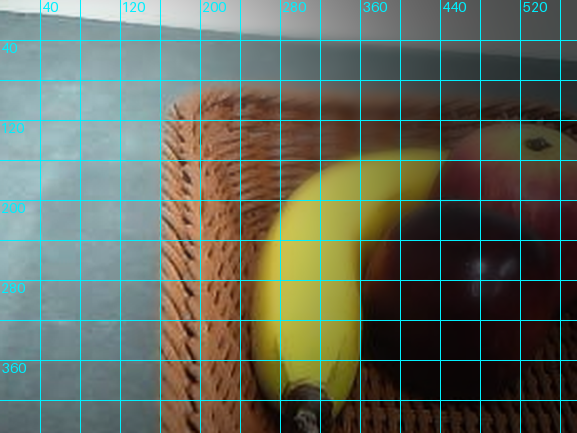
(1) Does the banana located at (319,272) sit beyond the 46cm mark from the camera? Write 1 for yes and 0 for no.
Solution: 0
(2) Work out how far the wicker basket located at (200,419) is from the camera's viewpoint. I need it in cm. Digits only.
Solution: 22.8
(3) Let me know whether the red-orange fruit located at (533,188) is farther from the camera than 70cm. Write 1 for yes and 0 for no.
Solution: 0
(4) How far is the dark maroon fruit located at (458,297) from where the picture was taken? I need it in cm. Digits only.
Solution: 30.7
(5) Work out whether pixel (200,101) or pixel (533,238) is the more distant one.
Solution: pixel (200,101)
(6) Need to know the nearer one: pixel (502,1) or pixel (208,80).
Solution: pixel (208,80)
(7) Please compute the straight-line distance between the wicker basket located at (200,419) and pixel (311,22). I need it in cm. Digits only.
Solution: 55.5
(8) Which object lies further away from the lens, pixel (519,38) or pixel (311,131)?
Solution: pixel (519,38)
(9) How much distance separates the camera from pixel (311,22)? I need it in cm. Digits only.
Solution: 74.6
